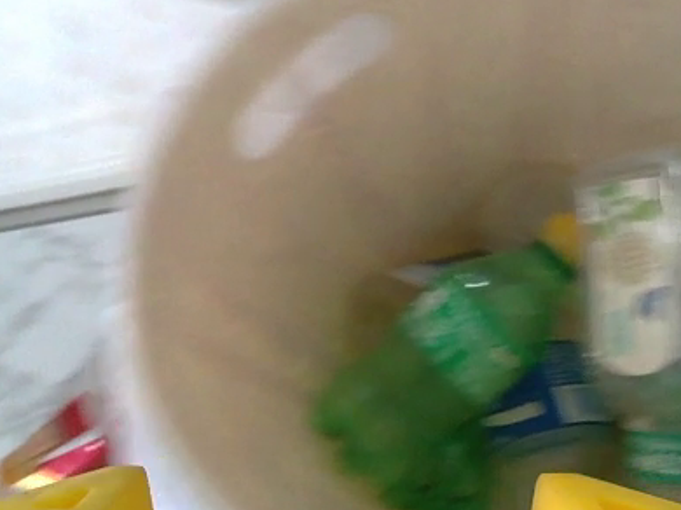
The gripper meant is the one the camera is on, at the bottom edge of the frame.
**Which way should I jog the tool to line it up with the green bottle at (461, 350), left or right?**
The answer is right.

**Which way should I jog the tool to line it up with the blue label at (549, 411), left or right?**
The answer is right.

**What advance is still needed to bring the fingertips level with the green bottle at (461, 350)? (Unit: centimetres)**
That'd be 19.1 centimetres.

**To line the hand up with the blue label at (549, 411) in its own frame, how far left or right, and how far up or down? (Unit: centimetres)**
Shift 10.0 centimetres right and 14.4 centimetres down.

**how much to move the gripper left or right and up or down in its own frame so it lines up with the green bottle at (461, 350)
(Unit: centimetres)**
Move 5.3 centimetres right and 10.1 centimetres down.

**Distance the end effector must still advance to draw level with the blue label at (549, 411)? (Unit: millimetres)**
202 millimetres forward.

